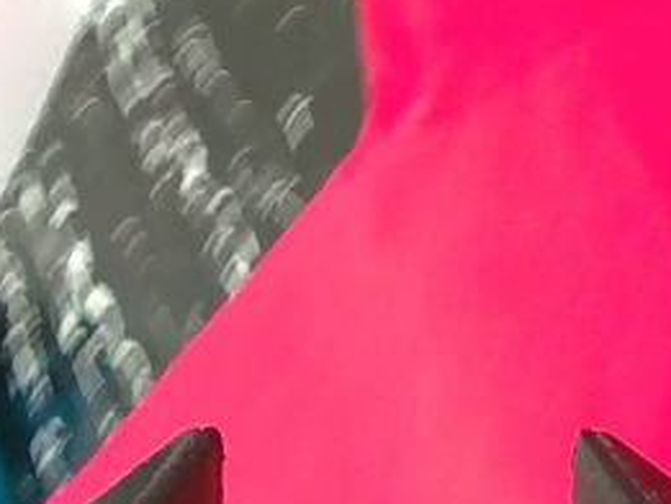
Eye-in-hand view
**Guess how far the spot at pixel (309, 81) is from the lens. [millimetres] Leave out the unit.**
369

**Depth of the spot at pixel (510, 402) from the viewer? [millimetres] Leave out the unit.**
308

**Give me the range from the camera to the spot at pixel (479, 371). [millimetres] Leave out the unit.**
317

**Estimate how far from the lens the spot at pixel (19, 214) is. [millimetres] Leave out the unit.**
616

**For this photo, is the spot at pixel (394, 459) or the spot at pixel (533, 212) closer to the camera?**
spot at pixel (533, 212)

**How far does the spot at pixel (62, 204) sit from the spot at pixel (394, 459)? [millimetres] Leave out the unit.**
281

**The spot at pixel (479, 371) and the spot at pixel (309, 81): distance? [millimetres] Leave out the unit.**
124

